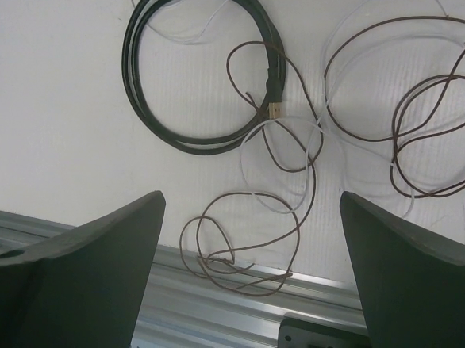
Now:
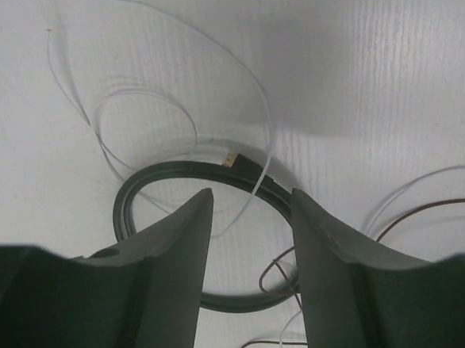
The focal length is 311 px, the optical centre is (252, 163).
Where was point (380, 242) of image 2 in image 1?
[336, 66]
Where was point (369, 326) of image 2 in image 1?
on the gripper
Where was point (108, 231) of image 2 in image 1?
[116, 68]
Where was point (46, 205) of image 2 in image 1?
[73, 44]
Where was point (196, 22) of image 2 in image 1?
out of view
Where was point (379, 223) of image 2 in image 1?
[336, 46]
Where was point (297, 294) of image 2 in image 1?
[264, 131]
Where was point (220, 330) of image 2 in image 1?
[192, 182]
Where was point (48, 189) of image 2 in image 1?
[78, 27]
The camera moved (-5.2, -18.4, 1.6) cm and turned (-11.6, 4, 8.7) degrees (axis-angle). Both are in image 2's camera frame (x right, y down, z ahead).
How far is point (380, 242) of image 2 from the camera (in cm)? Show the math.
Match in image 1: (336, 66)
Lens distortion: small
With the camera's turn undone = (336, 66) rotated by (11.6, -4, -8.7) degrees = (298, -18)
Disparity in y = -18 - 242 = -260 px
Pixels from centre = -18 - 163 = -181 px
Depth = (focal length * move down - pixels from centre * move ahead) / disparity = (311 * (-18.4) - (-181) * 1.6) / (-260) = (-5722.4 - (-289.6)) / (-260) = -5432.8 / (-260) = 20.9 cm
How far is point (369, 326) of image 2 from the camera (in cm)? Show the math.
Match in image 1: it moves with the camera, so can't triangulate
Depth ≈ 6.0 cm
